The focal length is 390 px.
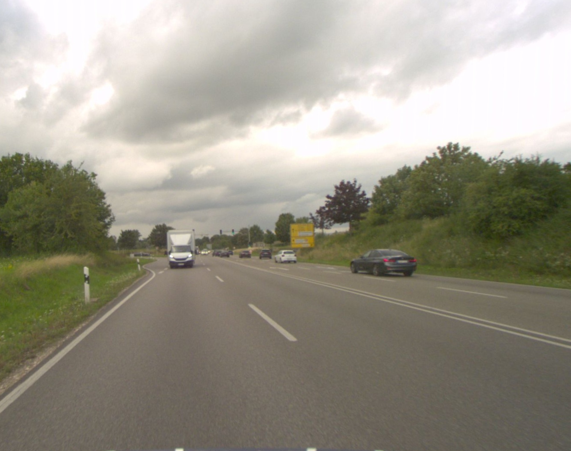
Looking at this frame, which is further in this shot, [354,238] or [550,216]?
[354,238]

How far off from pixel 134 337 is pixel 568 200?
1053 inches

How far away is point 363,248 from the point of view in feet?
142

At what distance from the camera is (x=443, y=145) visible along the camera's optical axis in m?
46.6

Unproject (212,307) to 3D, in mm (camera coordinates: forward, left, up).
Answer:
(10328, 2017, -2216)

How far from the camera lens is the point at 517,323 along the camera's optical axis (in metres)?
9.86

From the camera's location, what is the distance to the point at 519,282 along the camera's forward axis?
19.2 meters

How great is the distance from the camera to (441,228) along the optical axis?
117 feet

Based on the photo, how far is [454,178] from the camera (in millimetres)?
45614

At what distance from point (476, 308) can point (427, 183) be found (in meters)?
35.4

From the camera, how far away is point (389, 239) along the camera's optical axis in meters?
40.4

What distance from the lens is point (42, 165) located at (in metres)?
36.0

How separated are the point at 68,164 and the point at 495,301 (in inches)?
1286

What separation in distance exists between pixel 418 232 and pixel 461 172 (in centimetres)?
727

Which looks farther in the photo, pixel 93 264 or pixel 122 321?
pixel 93 264

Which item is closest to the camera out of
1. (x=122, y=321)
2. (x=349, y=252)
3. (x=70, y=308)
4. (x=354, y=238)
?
(x=122, y=321)

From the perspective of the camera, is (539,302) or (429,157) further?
(429,157)

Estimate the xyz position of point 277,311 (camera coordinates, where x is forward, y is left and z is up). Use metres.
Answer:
(10.13, 0.31, -2.18)

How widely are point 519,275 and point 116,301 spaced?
19.7 m

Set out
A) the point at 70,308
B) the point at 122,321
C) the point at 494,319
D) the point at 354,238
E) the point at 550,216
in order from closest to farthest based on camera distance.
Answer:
the point at 122,321, the point at 70,308, the point at 494,319, the point at 550,216, the point at 354,238

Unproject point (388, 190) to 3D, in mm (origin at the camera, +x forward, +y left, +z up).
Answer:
(60176, -12911, 4620)

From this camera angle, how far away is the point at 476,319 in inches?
394

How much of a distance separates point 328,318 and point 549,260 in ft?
53.2
